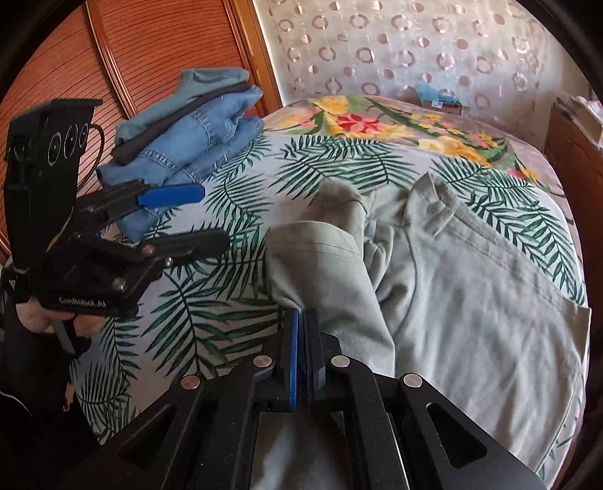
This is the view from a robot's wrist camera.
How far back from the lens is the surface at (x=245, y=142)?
Roughly 28.7 centimetres from the viewpoint.
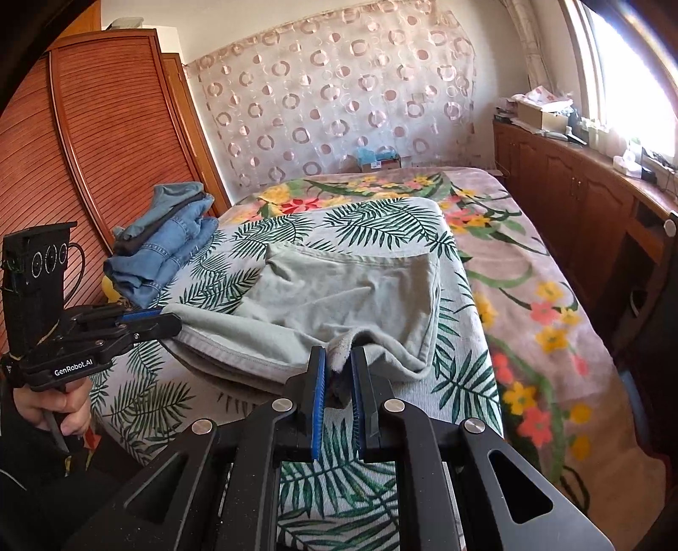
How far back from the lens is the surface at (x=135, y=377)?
Roughly 26.2 centimetres from the viewpoint.
